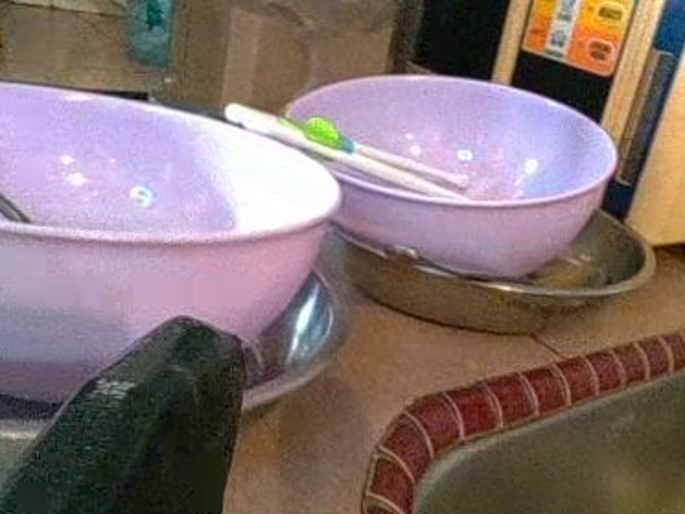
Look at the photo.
Tell me the distance from the viewpoint to the surface at (155, 83).
a. 1.479 m
b. 0.946 m
c. 2.313 m
d. 0.605 m
Answer: d.
In this photo, does the surface at (441, 155) lie less than 0.2 m from the point the shot was taken from?
a. Yes
b. No
Answer: b.
Is the surface at (194, 216) nearer the camera than the surface at (295, 496), or is it the reverse?
a. the surface at (194, 216)
b. the surface at (295, 496)
Answer: b.
I want to know how far the surface at (155, 83) is from the surface at (135, 8).
a. 0.086 m
b. 0.167 m
Answer: a.
I need the actual distance from the surface at (267, 476) to the surface at (441, 470), not the on-screen one.
a. 0.139 m
b. 0.064 m
c. 0.302 m
d. 0.030 m
Answer: b.
